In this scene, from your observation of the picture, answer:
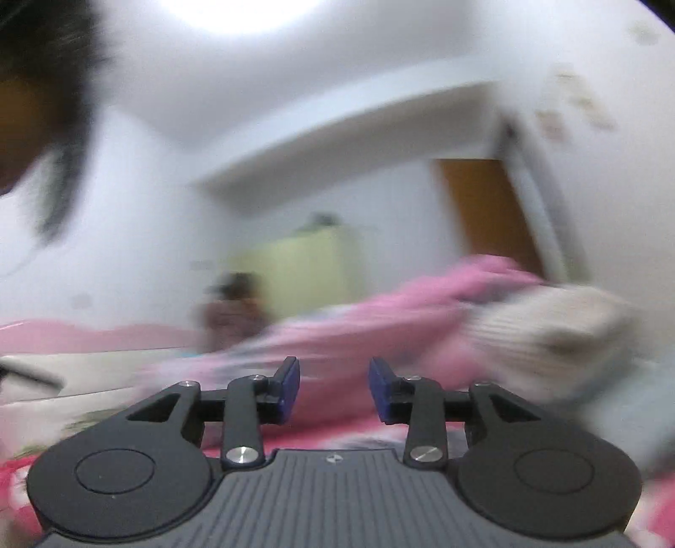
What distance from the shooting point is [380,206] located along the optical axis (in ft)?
9.408

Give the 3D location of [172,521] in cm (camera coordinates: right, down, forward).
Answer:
(-2.5, 3.6, 3.4)

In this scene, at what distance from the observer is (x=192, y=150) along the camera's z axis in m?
2.563

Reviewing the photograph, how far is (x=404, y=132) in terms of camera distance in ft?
9.216

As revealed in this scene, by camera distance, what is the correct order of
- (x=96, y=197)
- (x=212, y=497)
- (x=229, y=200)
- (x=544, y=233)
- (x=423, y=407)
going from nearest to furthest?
(x=212, y=497) → (x=423, y=407) → (x=96, y=197) → (x=544, y=233) → (x=229, y=200)

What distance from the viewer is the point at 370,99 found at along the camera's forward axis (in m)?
2.136

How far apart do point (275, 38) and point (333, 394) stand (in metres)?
2.250

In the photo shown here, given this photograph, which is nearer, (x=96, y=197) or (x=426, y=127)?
(x=96, y=197)

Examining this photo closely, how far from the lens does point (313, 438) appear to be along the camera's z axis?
2.438 ft

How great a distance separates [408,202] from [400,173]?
0.305 m

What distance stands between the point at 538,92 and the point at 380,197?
69.45 inches

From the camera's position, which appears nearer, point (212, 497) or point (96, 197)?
point (212, 497)

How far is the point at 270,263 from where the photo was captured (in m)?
2.659

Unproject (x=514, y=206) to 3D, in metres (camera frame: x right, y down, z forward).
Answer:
(1.585, -0.717, 2.400)

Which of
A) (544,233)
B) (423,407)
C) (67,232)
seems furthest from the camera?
(544,233)

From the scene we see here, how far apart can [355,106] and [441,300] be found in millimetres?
1904

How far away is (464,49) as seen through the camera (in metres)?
1.939

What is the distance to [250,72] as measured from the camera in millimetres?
1934

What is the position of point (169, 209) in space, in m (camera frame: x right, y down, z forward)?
(-1.298, -0.619, 2.207)

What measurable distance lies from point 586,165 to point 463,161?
138.0cm

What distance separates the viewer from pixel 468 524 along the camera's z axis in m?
0.036

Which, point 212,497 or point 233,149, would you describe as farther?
point 233,149

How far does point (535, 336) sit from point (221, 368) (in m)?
0.806
